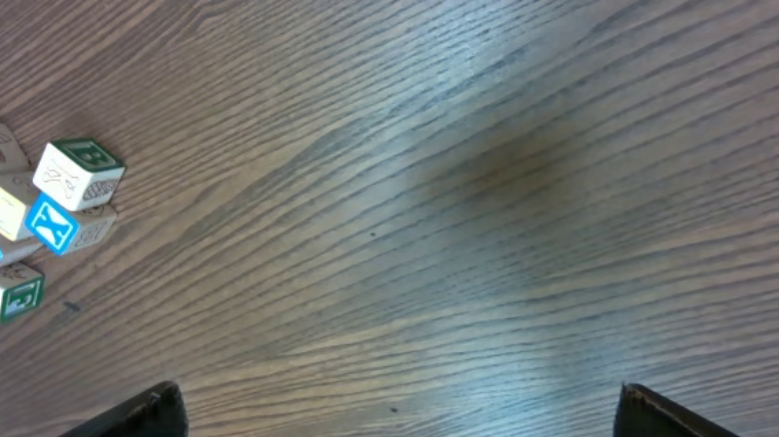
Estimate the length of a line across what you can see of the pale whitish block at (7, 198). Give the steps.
True size: about 3.7 cm
Edges: (2, 233), (12, 175)
Size in the image = sqrt((12 - 2)^2 + (233 - 175)^2) = 59 px
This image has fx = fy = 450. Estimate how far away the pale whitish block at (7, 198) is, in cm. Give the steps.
Depth = focal length * true size / size in the image = 450 * 3.7 / 59 = 28.2 cm
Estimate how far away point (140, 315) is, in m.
0.314
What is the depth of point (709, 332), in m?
0.241
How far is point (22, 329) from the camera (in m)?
0.341
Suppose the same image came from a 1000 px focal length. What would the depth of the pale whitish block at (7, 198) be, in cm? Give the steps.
Depth = focal length * true size / size in the image = 1000 * 3.7 / 59 = 62.7 cm
